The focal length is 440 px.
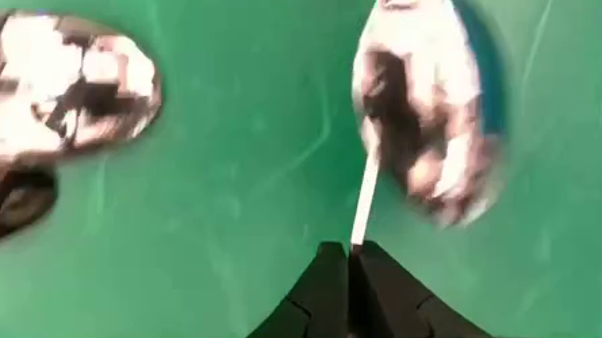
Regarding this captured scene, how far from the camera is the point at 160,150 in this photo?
139 millimetres

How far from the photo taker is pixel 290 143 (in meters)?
0.135

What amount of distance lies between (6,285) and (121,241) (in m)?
0.051

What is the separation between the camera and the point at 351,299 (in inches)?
3.33

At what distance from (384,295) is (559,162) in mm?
86

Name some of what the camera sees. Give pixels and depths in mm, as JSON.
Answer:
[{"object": "bowl", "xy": [426, 92], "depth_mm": 106}]

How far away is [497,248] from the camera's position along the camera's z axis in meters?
0.137

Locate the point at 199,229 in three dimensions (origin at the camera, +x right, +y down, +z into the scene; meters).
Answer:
(-0.034, 0.020, 0.144)

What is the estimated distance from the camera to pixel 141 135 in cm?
13.8

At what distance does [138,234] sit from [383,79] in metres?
0.095

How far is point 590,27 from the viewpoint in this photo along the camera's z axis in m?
0.121

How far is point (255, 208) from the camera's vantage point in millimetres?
141

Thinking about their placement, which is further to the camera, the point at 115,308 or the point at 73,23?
the point at 115,308

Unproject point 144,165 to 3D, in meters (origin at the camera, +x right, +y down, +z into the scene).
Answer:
(-0.051, -0.001, 0.141)

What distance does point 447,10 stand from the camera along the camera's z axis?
10.3cm

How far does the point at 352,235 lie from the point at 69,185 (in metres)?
0.094

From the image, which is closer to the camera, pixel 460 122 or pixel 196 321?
pixel 460 122

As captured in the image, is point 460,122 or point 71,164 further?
point 71,164
